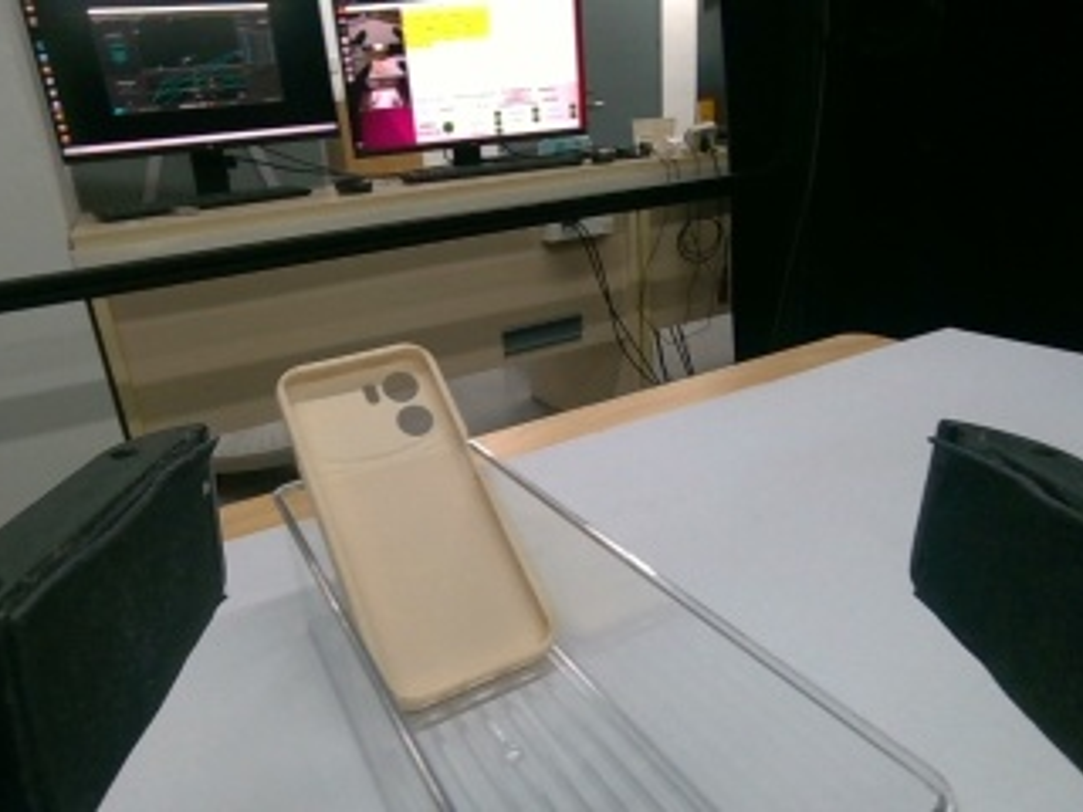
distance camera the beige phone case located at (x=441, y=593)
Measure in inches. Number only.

12.6

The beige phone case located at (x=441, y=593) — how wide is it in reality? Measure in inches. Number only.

3.0

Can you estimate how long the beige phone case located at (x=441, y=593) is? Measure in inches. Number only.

6.6

